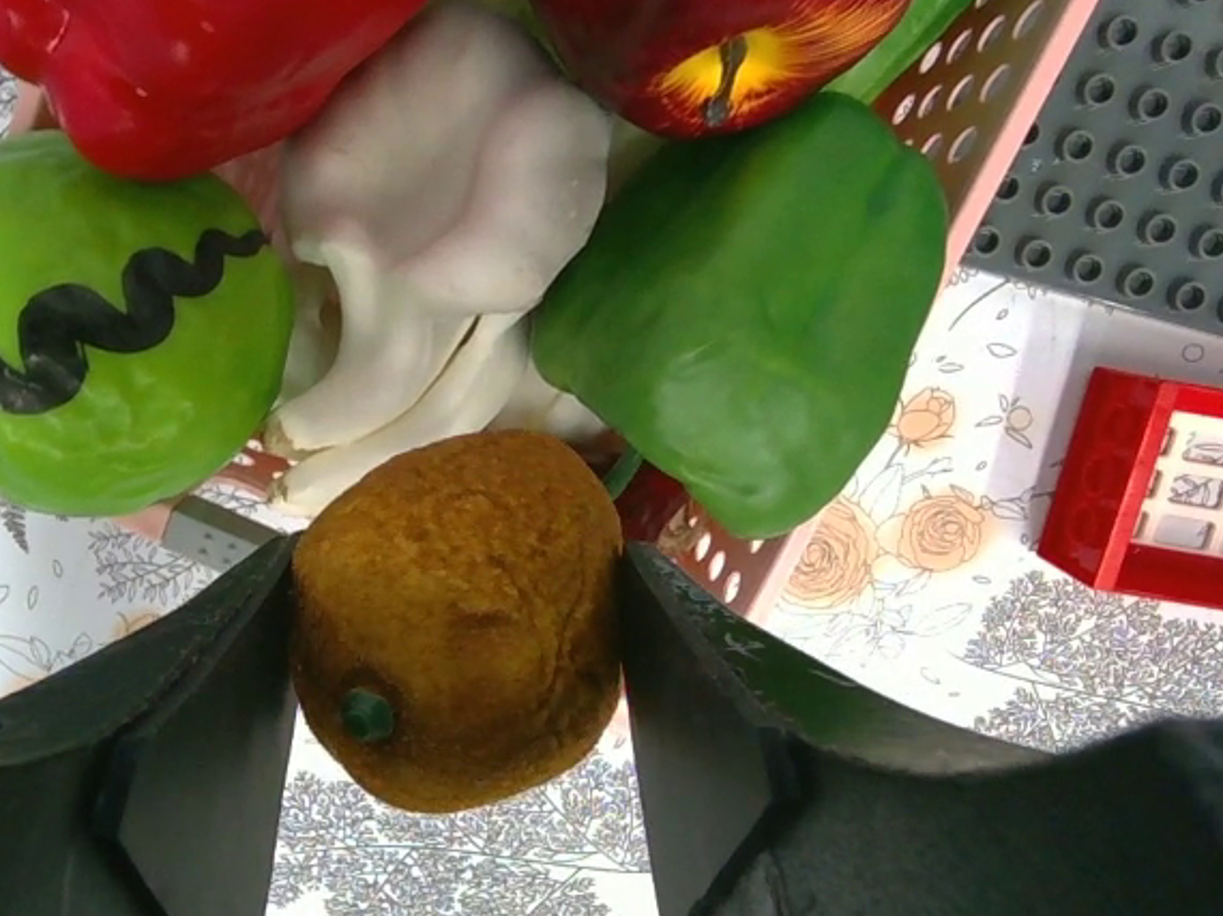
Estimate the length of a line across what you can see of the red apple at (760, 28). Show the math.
Physical span ≈ 6.1 cm
Opposite edges: (543, 28), (891, 28)
Span in the image = 891 − 543 = 348 px
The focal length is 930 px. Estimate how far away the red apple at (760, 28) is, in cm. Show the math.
Distance = focal length × physical span ÷ span in the image = 930 × 6.1 ÷ 348 = 16.3 cm
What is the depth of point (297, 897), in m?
0.345
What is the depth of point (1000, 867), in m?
0.047
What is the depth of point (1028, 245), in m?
0.271
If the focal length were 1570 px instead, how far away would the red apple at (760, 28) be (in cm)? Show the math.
Distance = focal length × physical span ÷ span in the image = 1570 × 6.1 ÷ 348 = 27.5 cm
